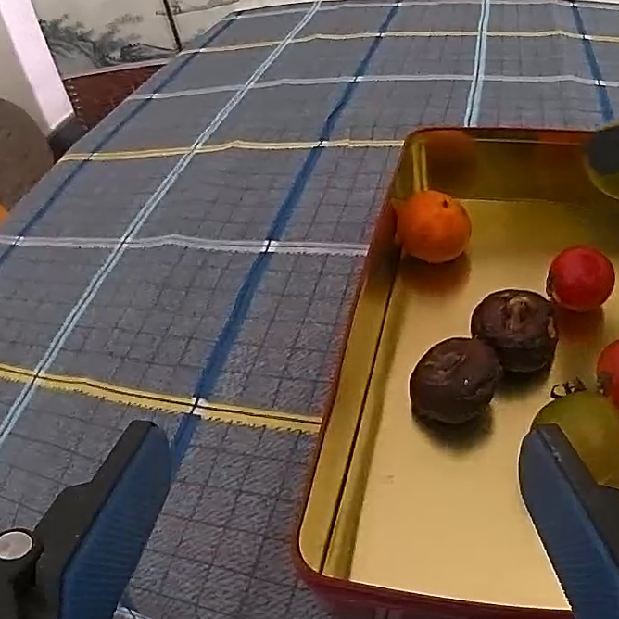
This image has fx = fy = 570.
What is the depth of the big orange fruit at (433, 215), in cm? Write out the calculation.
Physical size ≈ 3.6 cm
Endpoints: (433, 190), (433, 263)
Apparent size = 263 - 190 = 73 px
Depth = focal length × physical size / apparent size = 570 × 3.6 / 73 = 28.1 cm
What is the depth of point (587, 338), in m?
0.239
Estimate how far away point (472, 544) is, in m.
0.184
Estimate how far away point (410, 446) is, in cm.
21.7
